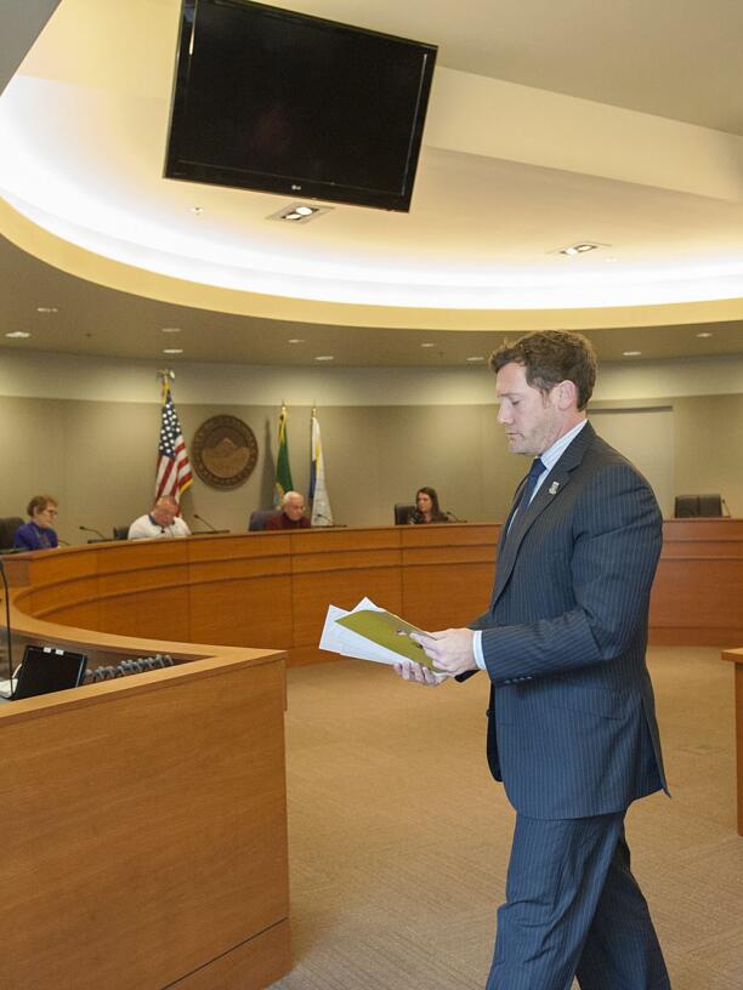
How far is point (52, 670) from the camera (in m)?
2.803
